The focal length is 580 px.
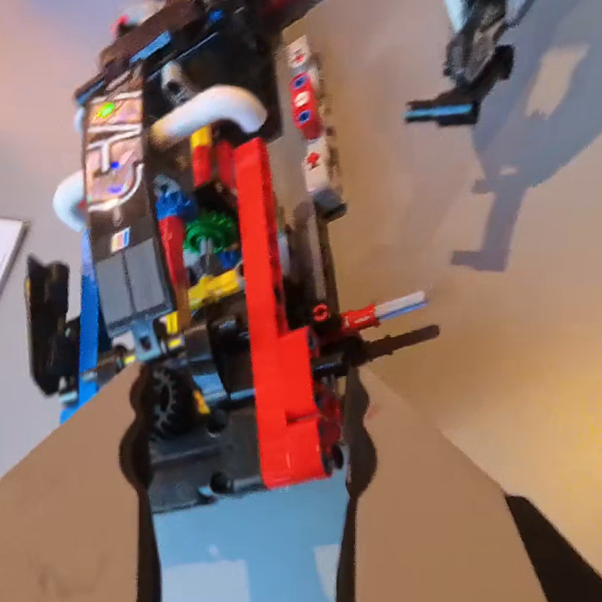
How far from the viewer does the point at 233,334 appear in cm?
15.5

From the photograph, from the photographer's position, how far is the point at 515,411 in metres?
0.163

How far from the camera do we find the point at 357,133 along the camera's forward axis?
0.765 feet

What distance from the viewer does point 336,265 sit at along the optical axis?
0.212m

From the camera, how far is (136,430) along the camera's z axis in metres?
0.103

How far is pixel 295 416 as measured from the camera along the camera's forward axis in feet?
0.452

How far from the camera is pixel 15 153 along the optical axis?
0.355 m

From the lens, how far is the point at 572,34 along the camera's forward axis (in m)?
0.208

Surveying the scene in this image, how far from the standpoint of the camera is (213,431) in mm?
152
